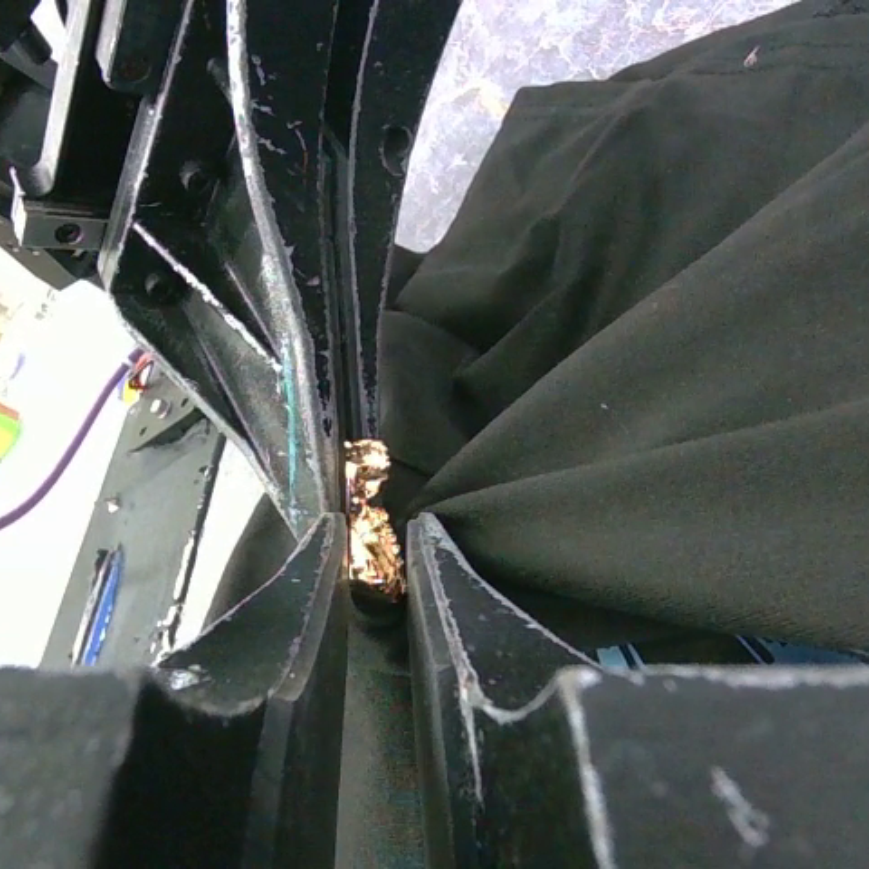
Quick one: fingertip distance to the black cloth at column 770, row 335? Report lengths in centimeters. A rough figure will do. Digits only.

9

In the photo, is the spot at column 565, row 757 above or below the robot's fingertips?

below

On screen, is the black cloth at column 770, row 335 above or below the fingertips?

above

